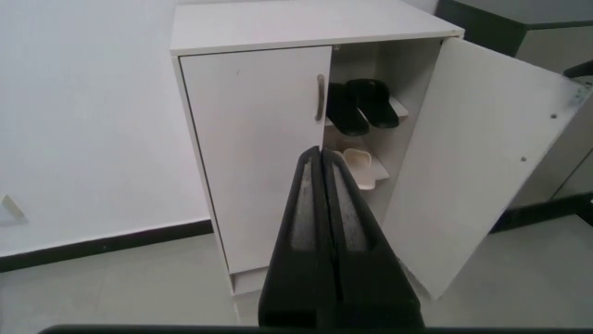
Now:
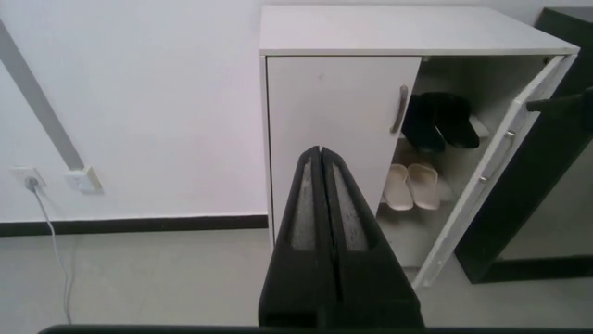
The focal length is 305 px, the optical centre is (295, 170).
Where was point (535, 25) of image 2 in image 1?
[434, 12]
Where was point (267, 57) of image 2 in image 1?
[179, 57]
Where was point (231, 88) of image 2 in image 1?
[156, 94]
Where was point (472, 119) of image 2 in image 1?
[391, 100]
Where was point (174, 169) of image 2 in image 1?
[107, 185]
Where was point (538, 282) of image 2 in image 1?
hidden
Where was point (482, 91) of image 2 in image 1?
[397, 74]
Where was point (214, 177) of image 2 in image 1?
[153, 188]
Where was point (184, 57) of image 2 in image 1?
[99, 65]
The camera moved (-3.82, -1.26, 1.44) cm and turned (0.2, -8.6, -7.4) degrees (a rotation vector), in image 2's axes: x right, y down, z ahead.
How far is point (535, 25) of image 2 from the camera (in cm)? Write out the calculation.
In image 1: (434, 12)
Lens distortion: small
With the camera's turn undone = (434, 12) rotated by (-0.2, 8.6, 7.4) degrees = (515, 23)
Shift in x = 515 − 535 = -20 px
Pixels from centre = 515 − 295 = 220 px
Depth = (focal length × move right − pixels from centre × move ahead) ÷ shift = (305 × (-3.82) − 220 × 1.44) ÷ (-20) = (-1165.1 − 316.8) ÷ (-20) = -1481.9 ÷ (-20) = 74.1 cm
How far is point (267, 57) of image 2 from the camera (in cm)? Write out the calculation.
In image 1: (179, 57)
Lens distortion: small
With the camera's turn undone = (179, 57) rotated by (-0.2, 8.6, 7.4) degrees = (243, 52)
Shift in x = 243 − 267 = -24 px
Pixels from centre = 243 − 295 = -52 px
Depth = (focal length × move right − pixels from centre × move ahead) ÷ shift = (305 × (-3.82) − (-52) × 1.44) ÷ (-24) = (-1165.1 − (-74.88)) ÷ (-24) = -1090.22 ÷ (-24) = 45.4 cm
